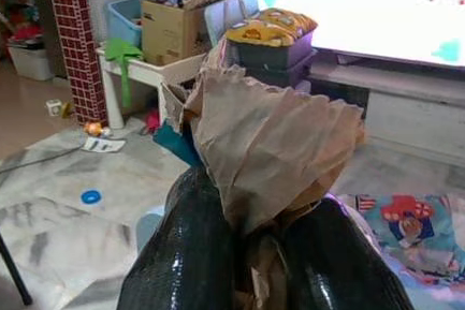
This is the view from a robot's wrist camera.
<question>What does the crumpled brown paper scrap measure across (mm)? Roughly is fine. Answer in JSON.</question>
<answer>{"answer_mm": 25}</answer>
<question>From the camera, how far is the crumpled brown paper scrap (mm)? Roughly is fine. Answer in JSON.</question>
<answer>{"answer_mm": 68}</answer>
